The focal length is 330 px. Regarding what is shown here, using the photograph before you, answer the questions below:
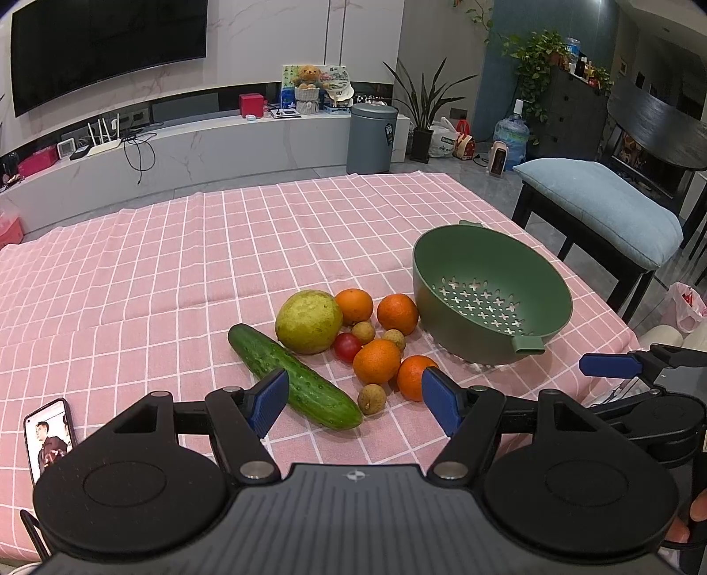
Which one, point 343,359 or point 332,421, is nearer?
point 332,421

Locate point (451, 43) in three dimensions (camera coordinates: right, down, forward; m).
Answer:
(0.601, -1.617, 1.594)

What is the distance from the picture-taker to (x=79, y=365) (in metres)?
0.27

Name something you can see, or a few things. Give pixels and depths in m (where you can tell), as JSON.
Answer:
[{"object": "cushioned bench", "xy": [606, 208], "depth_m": 0.531}, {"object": "small red fruit", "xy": [347, 346], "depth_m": 0.305}, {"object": "phone", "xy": [49, 436]}, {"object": "large yellow-green fruit", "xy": [308, 321], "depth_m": 0.288}, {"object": "empty green colander", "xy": [491, 295], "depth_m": 0.389}, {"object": "pink checked tablecloth", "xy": [176, 265], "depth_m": 0.421}]

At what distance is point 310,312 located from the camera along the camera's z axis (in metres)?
0.29

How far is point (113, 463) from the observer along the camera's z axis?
0.05 metres

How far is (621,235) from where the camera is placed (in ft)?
1.59

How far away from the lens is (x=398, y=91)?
173.9 centimetres

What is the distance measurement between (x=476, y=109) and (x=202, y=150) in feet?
5.97

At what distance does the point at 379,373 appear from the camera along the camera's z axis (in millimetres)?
280

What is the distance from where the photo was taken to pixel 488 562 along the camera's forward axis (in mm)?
35

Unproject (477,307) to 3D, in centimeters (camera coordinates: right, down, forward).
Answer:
(14.2, 1.4, 37.4)

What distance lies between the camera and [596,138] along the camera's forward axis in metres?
2.08

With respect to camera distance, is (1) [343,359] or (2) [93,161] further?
(2) [93,161]

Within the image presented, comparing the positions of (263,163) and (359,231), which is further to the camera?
(263,163)

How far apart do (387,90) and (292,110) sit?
619mm

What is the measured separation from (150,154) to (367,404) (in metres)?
1.58

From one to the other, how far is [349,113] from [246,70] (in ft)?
2.02
